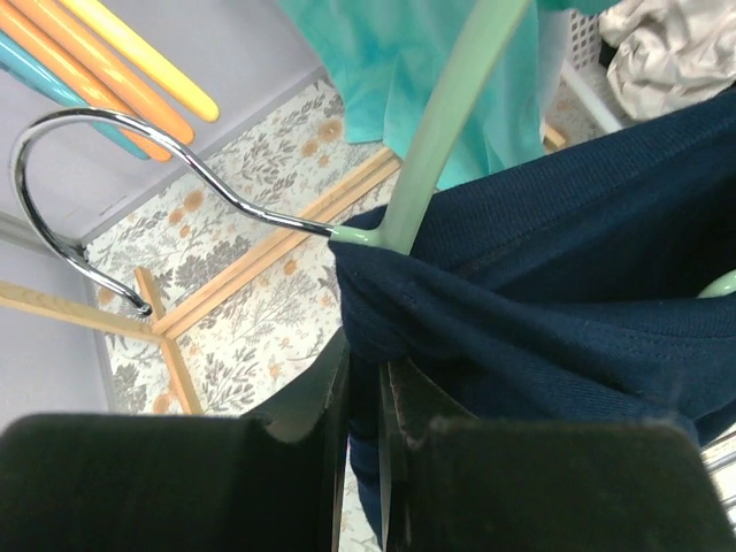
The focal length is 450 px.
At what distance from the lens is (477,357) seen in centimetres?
11.8

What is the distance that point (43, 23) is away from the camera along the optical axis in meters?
0.181

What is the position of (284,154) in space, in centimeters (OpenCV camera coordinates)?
(-13.8, -20.4, 71.3)

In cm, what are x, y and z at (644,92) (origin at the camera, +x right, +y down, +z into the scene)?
(30.1, -20.9, 48.7)

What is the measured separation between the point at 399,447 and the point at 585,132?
23.53 inches

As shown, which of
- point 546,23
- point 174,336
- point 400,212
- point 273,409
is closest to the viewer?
point 273,409

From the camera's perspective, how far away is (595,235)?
0.121 meters

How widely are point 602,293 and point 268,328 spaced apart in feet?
1.760

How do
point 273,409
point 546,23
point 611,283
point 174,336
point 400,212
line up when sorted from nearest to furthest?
1. point 273,409
2. point 400,212
3. point 611,283
4. point 546,23
5. point 174,336

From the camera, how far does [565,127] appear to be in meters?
0.565

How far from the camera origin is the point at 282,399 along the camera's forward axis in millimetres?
88

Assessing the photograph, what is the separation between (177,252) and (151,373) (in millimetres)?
195

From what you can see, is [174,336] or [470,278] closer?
[470,278]

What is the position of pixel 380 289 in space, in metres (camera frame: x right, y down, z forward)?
(0.002, 0.002, 0.115)

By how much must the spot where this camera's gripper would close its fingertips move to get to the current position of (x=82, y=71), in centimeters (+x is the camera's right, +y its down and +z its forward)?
(-12.1, -10.9, 4.1)

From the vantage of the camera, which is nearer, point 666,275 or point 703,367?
point 703,367

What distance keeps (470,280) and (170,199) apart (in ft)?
2.503

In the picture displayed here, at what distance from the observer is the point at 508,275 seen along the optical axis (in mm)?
123

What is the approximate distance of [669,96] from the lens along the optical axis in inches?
18.02

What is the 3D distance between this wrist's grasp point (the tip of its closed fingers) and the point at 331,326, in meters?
0.449

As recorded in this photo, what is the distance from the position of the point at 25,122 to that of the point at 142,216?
210 mm

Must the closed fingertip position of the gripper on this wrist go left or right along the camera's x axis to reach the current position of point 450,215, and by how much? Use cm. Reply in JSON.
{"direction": "right", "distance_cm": 2.4}

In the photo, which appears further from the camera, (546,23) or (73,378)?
(73,378)

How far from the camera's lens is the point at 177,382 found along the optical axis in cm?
62.5

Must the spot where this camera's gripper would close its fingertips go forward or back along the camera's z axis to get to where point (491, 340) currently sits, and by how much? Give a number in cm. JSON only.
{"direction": "back", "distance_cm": 3.1}

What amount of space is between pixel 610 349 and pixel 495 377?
0.103ft

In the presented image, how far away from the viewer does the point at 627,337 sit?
0.388 ft
